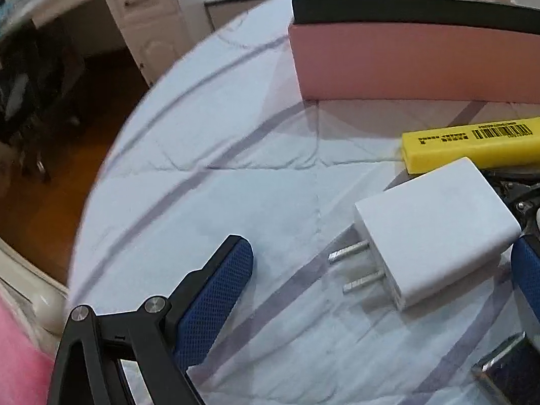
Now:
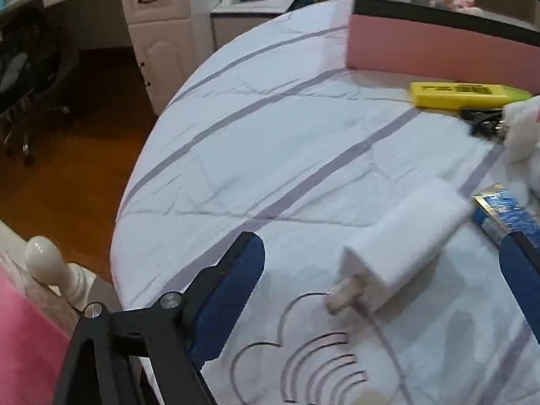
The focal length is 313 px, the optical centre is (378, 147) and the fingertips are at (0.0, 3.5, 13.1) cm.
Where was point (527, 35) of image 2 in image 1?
out of view
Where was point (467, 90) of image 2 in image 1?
[493, 135]
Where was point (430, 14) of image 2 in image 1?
[421, 8]
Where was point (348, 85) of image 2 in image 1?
[302, 138]
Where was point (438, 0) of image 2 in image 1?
out of view
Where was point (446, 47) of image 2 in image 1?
[455, 58]
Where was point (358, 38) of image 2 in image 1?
[310, 59]
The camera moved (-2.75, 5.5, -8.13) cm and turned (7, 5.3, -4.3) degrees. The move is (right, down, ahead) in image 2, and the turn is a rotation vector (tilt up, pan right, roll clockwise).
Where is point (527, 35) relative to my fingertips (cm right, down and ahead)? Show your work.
In image 1: out of view, so can't triangulate
Estimated depth ≈ 22.3 cm
Right of the camera ≈ 12.2 cm
Down from the camera ≈ -9.1 cm
From the fingertips = (right, down, depth) - fingertips = (12.2, -9.1, 22.3) - (0.0, 3.5, 13.1) = (12.2, -12.6, 9.2) cm
Between the fingers? no
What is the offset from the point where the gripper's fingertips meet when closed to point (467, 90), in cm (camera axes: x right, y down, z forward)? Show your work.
In image 1: (493, 135)
Lens distortion: small
Without the rotation = (493, 135) rotated by (-7, -5.3, 4.3) degrees = (461, 180)
Shift in y = 180 - 90 = 90 px
Pixels from centre = 180 - 147 = 33 px
Depth = (focal length · move down - pixels from centre · move ahead) / shift = (313 · 5.5 - 33 · (-8.13)) / 90 = (1721.5 - (-268.29)) / 90 = 1989.79 / 90 = 22.1 cm
Right of the camera ≈ 6.6 cm
Down from the camera ≈ -4.2 cm
From the fingertips = (right, down, depth) - fingertips = (6.6, -4.2, 22.1) - (0.0, 3.5, 13.1) = (6.6, -7.7, 9.0) cm
Between the fingers? no
